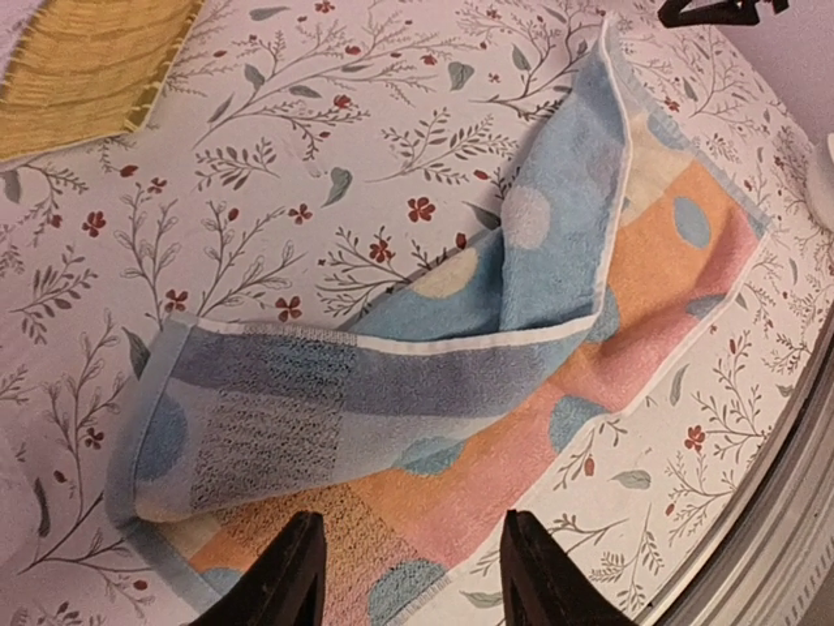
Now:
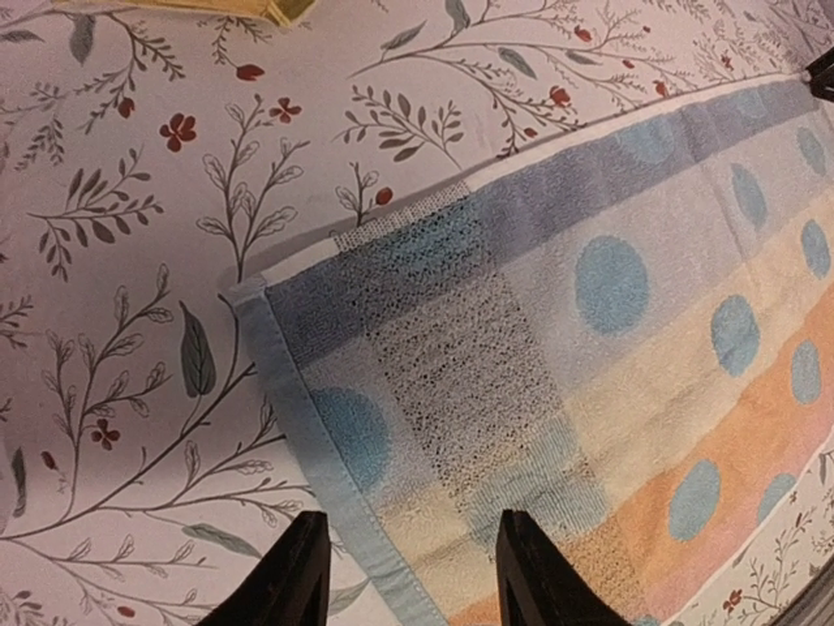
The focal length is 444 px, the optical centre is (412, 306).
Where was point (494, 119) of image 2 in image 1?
[296, 136]
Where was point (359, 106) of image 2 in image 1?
[202, 165]
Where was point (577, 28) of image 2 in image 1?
[348, 47]
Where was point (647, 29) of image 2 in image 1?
[408, 22]
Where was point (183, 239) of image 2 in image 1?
[114, 288]
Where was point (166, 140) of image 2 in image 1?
[87, 231]
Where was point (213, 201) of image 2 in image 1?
[127, 258]
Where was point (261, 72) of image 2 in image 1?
[135, 168]
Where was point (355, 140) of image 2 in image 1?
[205, 187]
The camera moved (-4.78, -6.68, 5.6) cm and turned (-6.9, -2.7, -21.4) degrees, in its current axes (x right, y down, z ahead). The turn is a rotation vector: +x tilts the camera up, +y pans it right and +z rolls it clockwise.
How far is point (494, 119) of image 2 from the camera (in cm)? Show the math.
In image 1: (296, 136)
Lens distortion: too large to triangulate
Depth by eye ≈ 18.3 cm
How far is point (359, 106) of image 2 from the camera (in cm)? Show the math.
In image 1: (202, 165)
Lens distortion: too large to triangulate
Depth by eye ≈ 17.1 cm
